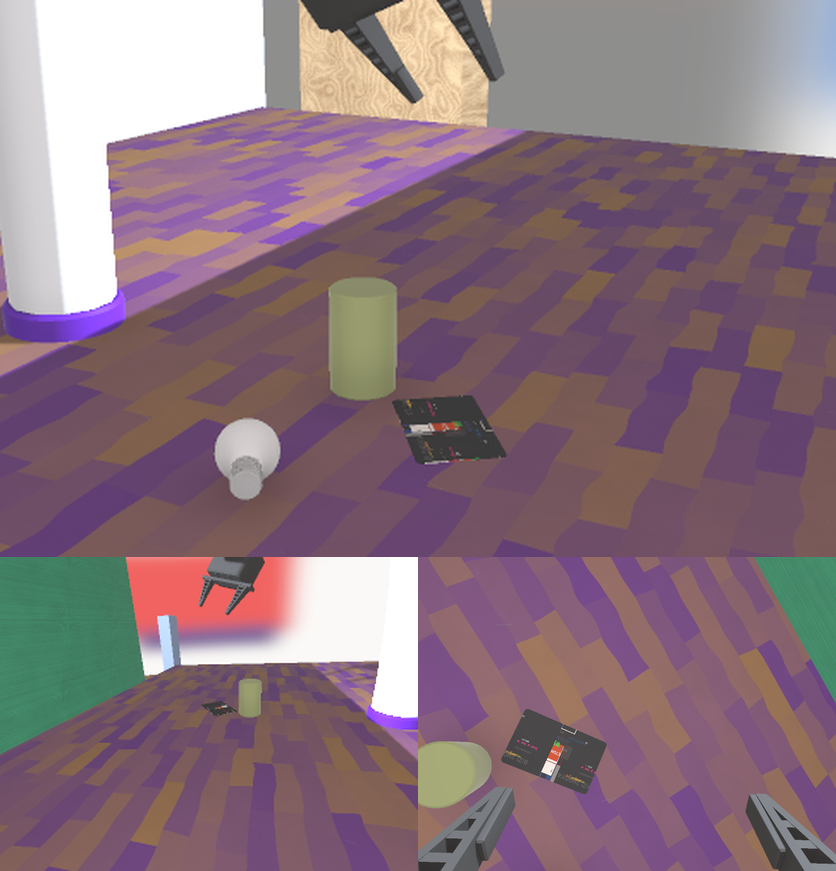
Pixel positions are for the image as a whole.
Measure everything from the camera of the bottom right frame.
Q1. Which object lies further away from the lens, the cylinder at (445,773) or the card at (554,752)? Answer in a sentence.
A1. I think the card.

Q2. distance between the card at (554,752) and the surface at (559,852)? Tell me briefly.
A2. 3.7 inches or so.

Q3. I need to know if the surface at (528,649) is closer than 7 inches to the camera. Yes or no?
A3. No

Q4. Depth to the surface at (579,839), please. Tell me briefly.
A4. 11.4 inches or so.

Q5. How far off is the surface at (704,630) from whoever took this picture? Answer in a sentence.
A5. The camera is 13.8 inches from the surface at (704,630).

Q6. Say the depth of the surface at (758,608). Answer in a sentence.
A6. The depth is 14.7 inches.

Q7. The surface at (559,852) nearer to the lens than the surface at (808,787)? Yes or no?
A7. Yes

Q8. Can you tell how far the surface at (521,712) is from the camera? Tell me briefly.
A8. Looks like 11.3 inches.

